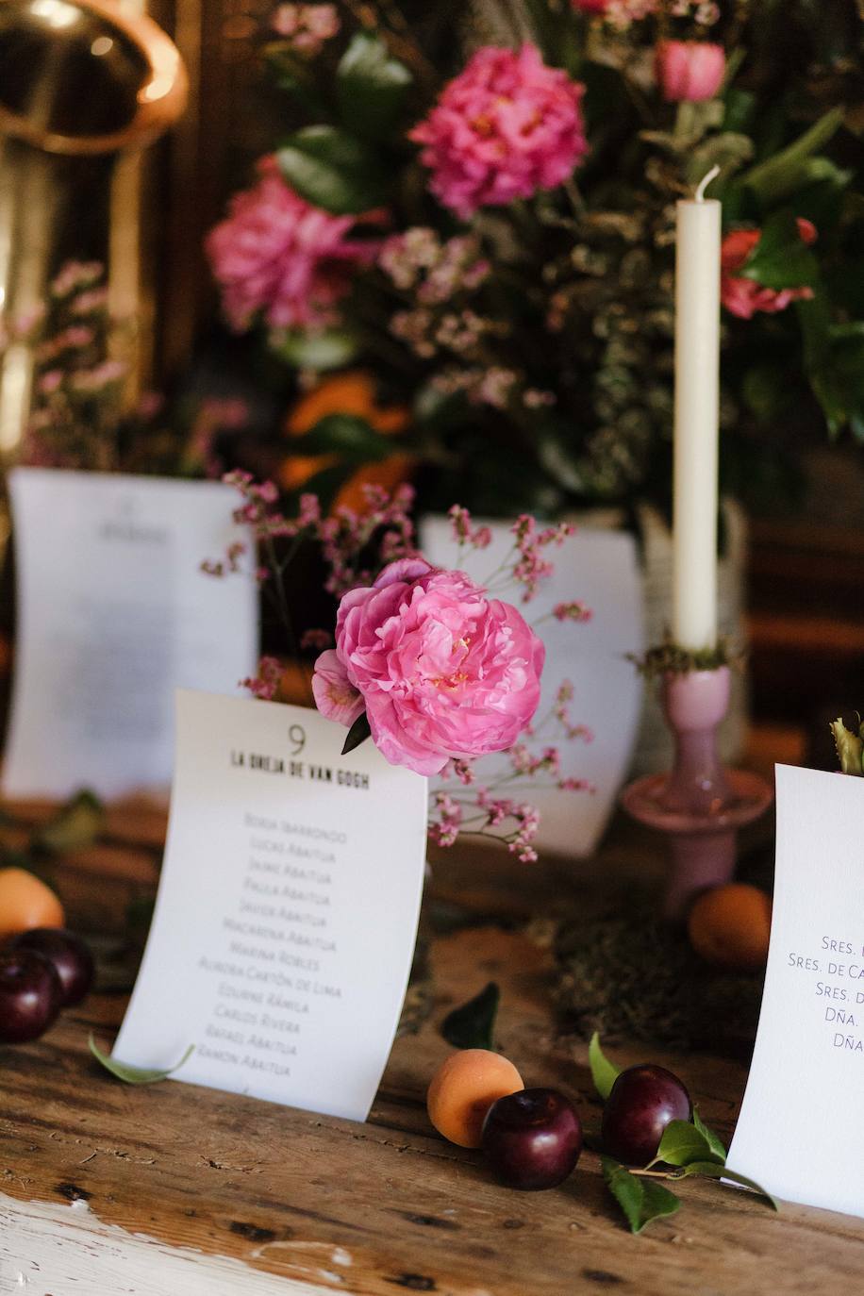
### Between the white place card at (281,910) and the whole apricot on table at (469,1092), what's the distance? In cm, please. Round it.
Just about 12 cm.

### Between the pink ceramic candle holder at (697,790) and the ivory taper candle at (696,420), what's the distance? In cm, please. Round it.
Just about 19 cm.

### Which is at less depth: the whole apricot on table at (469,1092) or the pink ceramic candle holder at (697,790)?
That would be the whole apricot on table.

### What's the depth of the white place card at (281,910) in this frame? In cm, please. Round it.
About 85 cm.

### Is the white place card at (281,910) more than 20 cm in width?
No

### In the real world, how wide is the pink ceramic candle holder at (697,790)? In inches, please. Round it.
Maybe 3 in.

